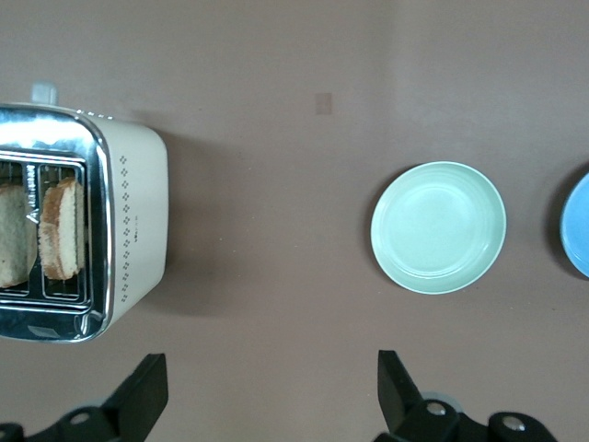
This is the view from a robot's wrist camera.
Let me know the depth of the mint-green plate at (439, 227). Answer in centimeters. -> 53.8 centimeters
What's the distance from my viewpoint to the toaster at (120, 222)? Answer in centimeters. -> 38.0 centimeters
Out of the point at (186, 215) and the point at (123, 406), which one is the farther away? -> the point at (186, 215)
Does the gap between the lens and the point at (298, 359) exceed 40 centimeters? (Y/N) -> Y
